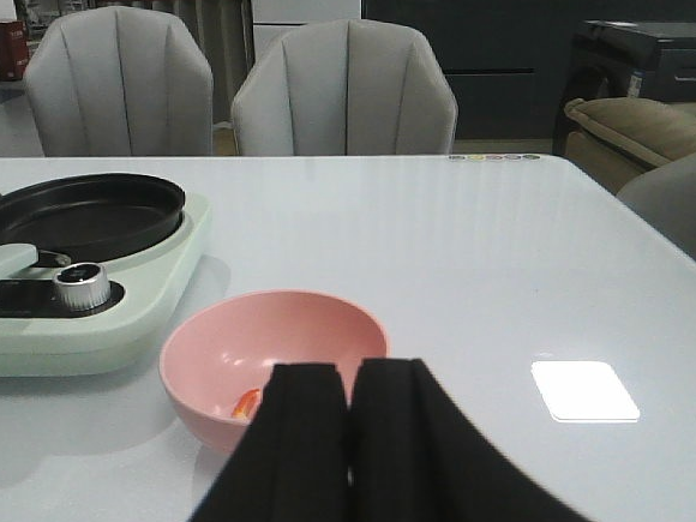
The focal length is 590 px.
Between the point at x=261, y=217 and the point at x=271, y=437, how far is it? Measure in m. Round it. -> 0.61
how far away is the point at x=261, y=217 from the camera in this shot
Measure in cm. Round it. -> 69
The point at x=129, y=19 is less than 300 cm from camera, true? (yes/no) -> yes
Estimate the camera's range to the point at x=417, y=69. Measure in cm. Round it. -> 124
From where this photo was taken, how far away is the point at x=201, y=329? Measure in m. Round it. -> 0.37
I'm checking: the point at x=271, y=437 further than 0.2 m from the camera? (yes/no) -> no
